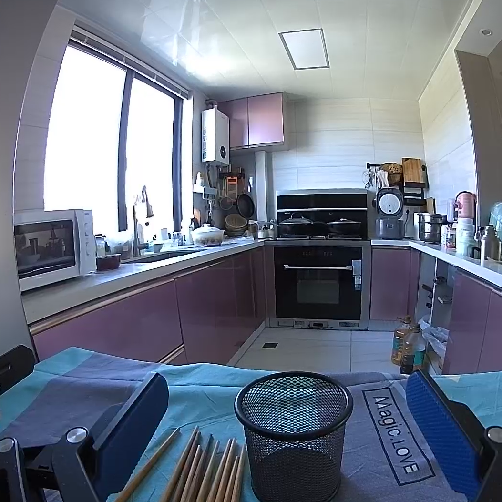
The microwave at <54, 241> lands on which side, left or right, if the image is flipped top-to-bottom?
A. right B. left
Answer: B
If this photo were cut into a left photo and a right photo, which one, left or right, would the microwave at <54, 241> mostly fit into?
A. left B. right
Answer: A
